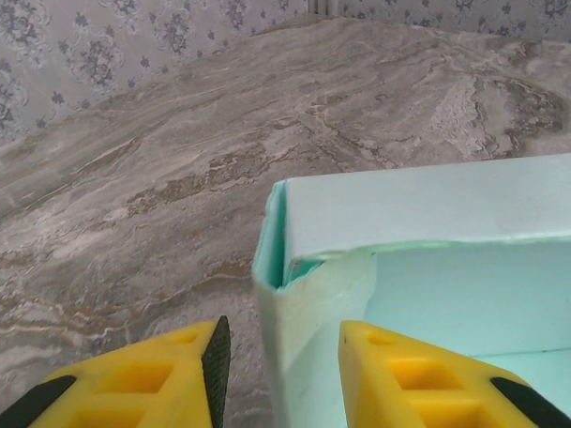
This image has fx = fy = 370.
| gap fingertips the box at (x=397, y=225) | 4 centimetres |
